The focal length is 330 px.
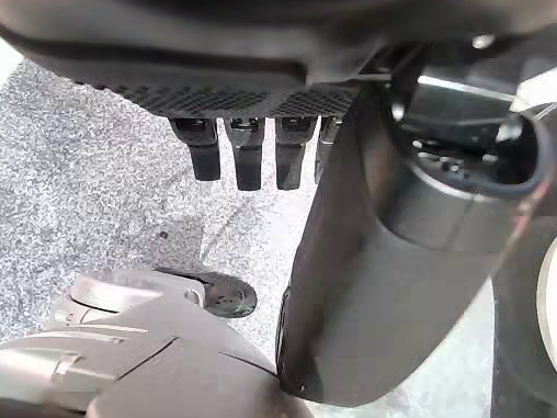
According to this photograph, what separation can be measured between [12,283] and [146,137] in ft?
0.968

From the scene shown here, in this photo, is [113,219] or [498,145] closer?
[498,145]

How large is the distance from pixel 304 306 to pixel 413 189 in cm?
3.8

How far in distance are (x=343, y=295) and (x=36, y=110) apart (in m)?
0.634

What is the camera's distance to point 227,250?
0.540m

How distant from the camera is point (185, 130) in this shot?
136 millimetres

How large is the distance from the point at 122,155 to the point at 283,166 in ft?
1.472

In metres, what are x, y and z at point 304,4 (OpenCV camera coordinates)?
(0.004, -0.028, 0.045)

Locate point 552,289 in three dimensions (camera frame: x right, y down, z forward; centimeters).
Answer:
(21.7, 6.4, 26.8)

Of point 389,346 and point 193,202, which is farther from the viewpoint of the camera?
point 193,202

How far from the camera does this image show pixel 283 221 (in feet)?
1.864

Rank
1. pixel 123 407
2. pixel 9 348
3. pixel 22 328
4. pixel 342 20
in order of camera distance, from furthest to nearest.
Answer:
pixel 22 328
pixel 9 348
pixel 123 407
pixel 342 20

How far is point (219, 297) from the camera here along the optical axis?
50.3 centimetres

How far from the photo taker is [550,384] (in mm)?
292

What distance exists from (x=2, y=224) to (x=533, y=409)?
0.690m

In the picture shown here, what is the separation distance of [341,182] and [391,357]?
1.51 inches

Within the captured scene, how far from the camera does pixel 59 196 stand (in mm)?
513

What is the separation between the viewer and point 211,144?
15.4 centimetres

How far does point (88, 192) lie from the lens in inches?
20.48

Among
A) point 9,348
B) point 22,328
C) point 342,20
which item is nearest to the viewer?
point 342,20

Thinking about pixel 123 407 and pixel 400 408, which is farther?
pixel 400 408

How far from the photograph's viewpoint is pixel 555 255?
11.06 inches

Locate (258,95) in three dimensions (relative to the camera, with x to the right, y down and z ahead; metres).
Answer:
(-0.005, -0.025, 0.075)
